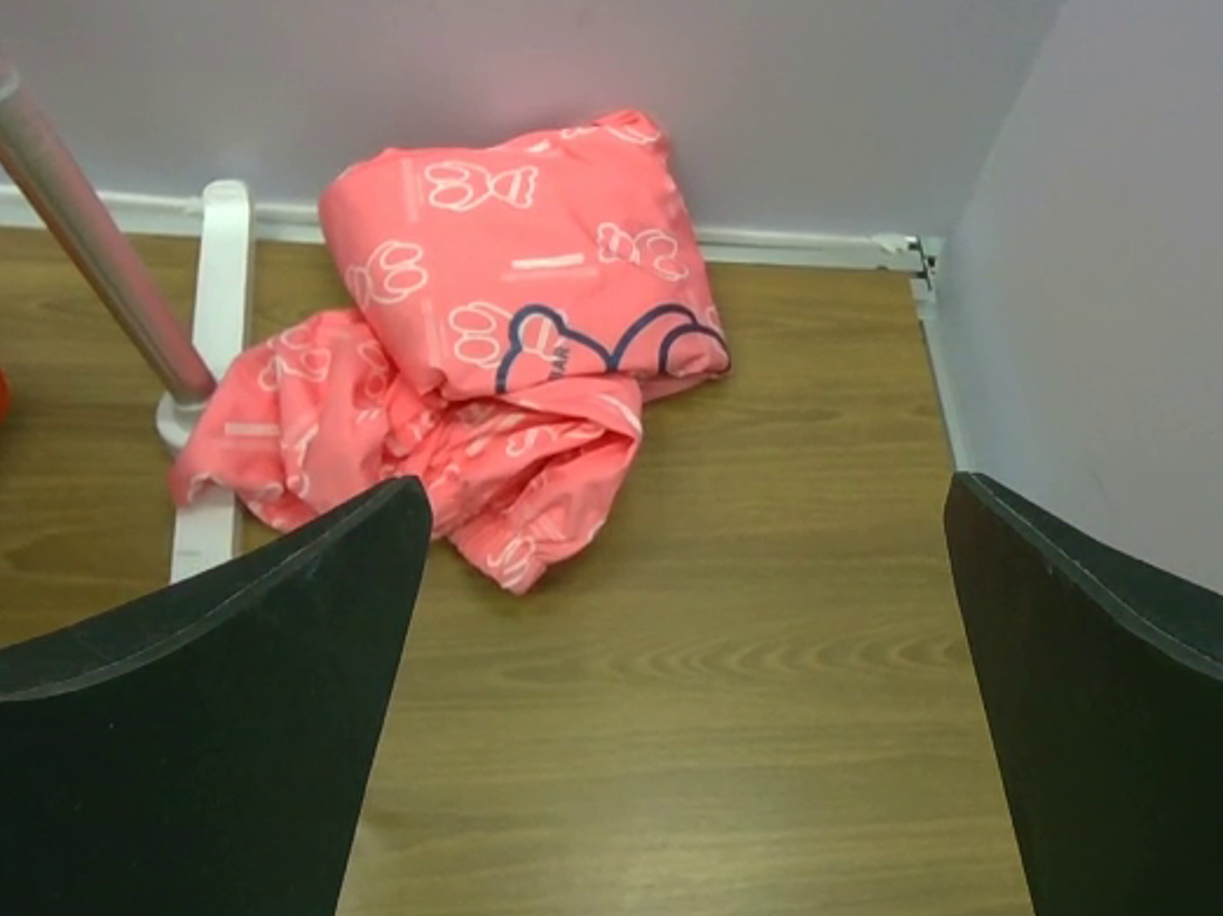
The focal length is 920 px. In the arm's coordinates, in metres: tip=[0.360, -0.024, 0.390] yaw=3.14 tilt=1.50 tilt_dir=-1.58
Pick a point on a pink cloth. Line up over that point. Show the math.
Pink cloth: at (528, 277)
Going straight down, the gripper lands at: (600, 867)
Error right in the picture ≈ -0.065 m
Error up in the picture ≈ 0.300 m
Picture right, in the arm's axes = (cos(yaw), sin(yaw)) = (cos(3.14), sin(3.14)) = (-1.000, 0.002)
Picture up, in the arm's axes = (-sin(yaw), cos(yaw)) = (-0.002, -1.000)
Move = error right × picture right + error up × picture up = -0.065 × (-1.000, 0.002) + 0.300 × (-0.002, -1.000) = (0.064, -0.300) m
Target = tip + move = (0.360, -0.024) + (0.064, -0.300) = (0.424, -0.324) m
Distance to move = √(0.064² + (-0.300)²) = 0.307 m
Lined up before moving (within 0.02 m)? 0.307 ≥ 0.02, so no
